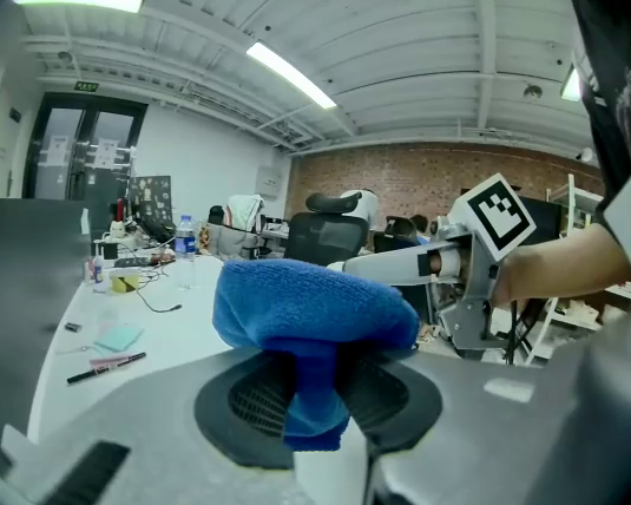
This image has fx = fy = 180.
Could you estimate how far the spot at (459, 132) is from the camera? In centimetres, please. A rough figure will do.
That's 183 centimetres.
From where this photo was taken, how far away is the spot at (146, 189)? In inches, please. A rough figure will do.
It's about 27 inches away.
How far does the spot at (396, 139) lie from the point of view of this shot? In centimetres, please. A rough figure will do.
Somewhere near 248 centimetres.
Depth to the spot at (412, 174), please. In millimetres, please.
Somewhere near 2465 millimetres.
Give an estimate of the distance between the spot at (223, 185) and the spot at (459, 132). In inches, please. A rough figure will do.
They're about 159 inches apart.
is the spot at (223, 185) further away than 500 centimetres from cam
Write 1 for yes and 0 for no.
0
